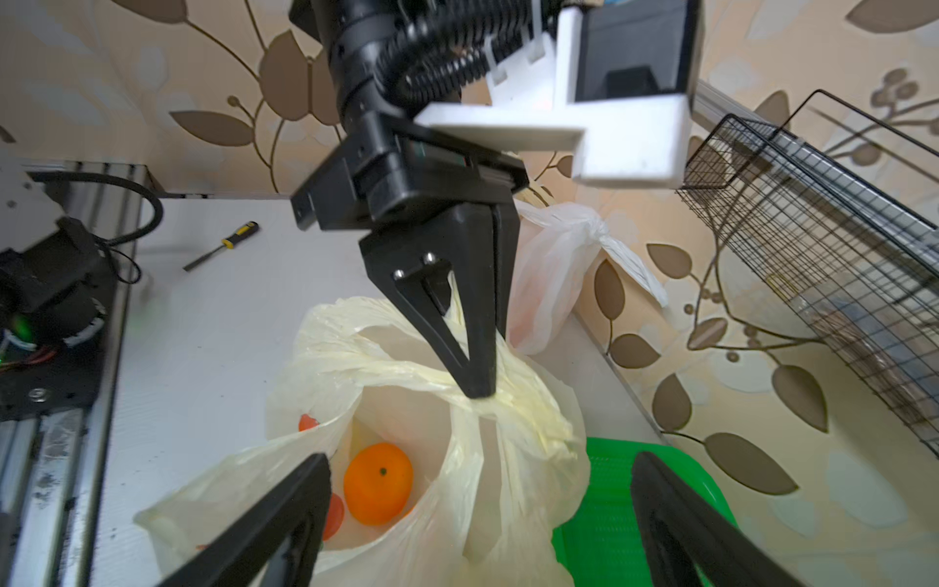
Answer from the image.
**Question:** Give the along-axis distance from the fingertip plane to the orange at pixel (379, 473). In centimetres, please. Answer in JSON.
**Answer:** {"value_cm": 17.8}

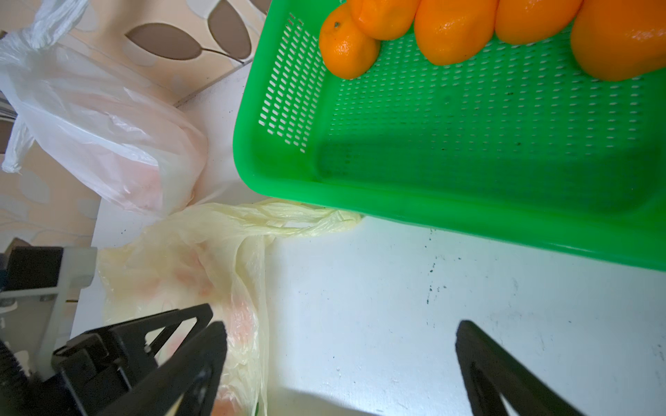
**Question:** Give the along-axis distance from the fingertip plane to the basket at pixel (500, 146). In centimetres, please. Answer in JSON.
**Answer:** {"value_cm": 15.1}

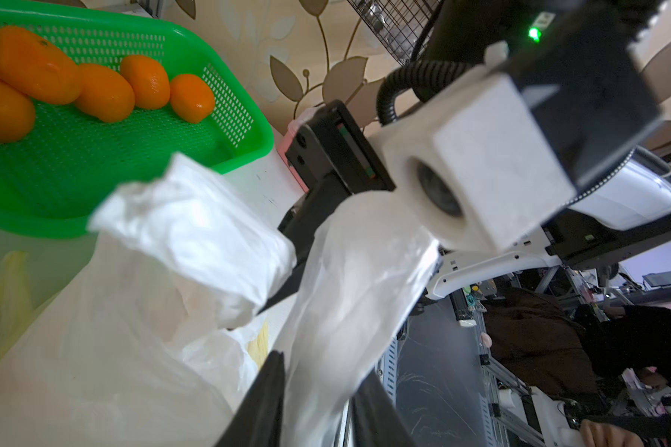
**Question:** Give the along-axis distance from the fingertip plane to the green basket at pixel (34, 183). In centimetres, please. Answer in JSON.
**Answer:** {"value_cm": 22.3}

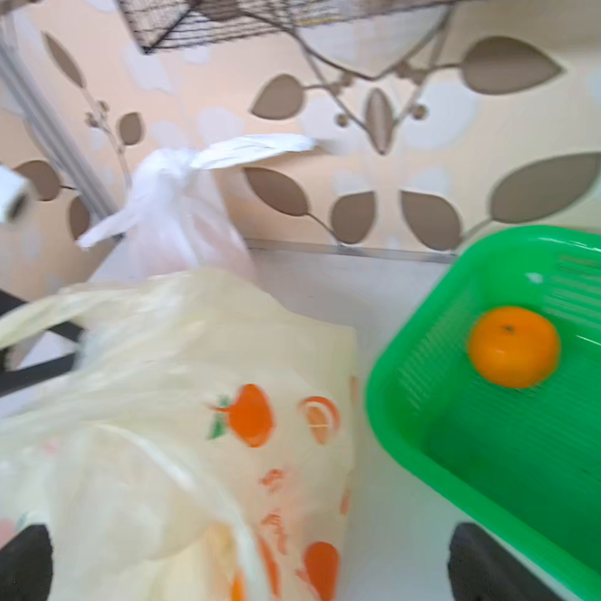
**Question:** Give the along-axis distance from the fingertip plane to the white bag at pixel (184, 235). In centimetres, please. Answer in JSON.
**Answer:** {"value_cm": 39.1}

